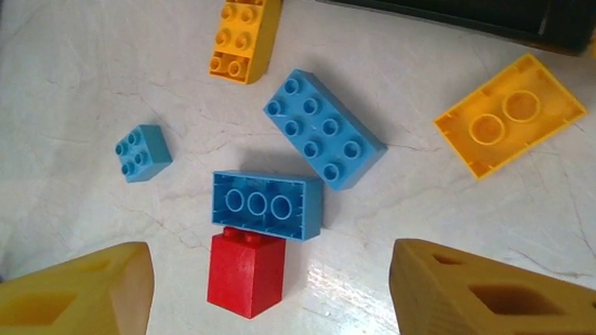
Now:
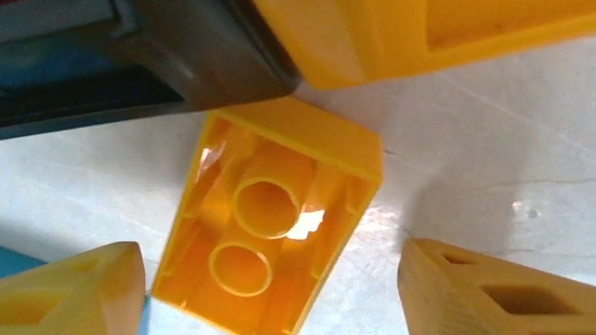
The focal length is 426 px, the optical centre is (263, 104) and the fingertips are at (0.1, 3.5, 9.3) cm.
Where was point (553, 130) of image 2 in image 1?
out of view
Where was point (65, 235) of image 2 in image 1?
[367, 95]
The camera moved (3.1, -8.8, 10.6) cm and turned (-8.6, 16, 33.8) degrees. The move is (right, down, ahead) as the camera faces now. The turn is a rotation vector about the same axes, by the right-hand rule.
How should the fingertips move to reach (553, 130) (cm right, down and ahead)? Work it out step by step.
In image 1: out of view, so can't triangulate
Depth ≈ 8.2 cm
Right of the camera = (x − centre x) × depth / focal length = (553 − 263) × 8.2 / 426 = 5.6 cm
Down from the camera = (y − centre y) × depth / focal length = (130 − 104) × 8.2 / 426 = 0.5 cm
From the fingertips = (right, down, depth) − fingertips = (5.6, 0.5, 8.2) − (0.1, 3.5, 9.3) = (5.5, -3.0, -1.1) cm
Between the fingers? no
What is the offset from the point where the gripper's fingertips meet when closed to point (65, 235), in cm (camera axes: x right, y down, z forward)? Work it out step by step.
In image 1: (367, 95)
Lens distortion: small
Without the rotation = (367, 95) rotated by (8.6, -16, -33.8) degrees = (212, 12)
Shift in y = 12 − 235 = -223 px
Pixels from centre = 12 − 104 = -92 px
Depth = (focal length × move down − pixels from centre × move ahead) / shift = (426 × (-8.8) − (-92) × 10.6) / (-223) = (-3748.8 − (-975.2)) / (-223) = -2773.6 / (-223) = 12.4 cm
Right of the camera = (x − centre x) × depth / focal length = (65 − 263) × 12.4 / 426 = -5.8 cm
Down from the camera = (y − centre y) × depth / focal length = (235 − 104) × 12.4 / 426 = 3.8 cm
From the fingertips = (right, down, depth) − fingertips = (-5.8, 3.8, 12.4) − (0.1, 3.5, 9.3) = (-5.9, 0.3, 3.1) cm
Between the fingers? no
